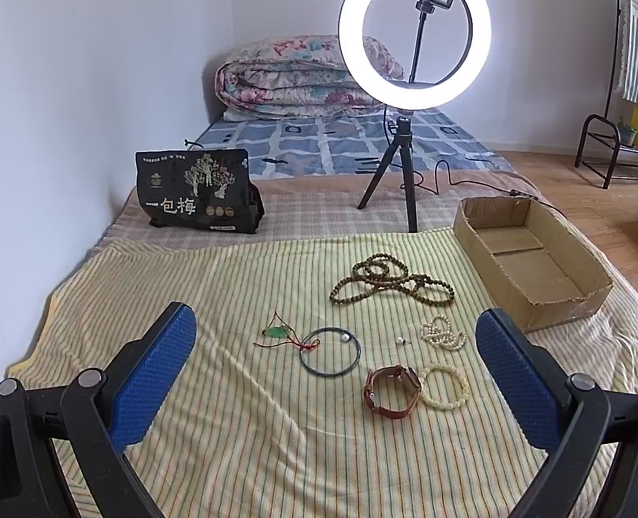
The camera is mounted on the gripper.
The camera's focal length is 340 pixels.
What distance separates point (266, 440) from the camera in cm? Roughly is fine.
30
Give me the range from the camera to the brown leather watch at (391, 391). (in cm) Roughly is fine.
34
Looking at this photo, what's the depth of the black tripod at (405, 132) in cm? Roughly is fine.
53
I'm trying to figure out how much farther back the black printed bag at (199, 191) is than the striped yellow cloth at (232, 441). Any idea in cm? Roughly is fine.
26
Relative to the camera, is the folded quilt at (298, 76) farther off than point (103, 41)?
Yes
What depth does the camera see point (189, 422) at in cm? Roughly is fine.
31
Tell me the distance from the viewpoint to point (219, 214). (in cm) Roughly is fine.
57
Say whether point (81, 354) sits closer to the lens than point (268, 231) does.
Yes
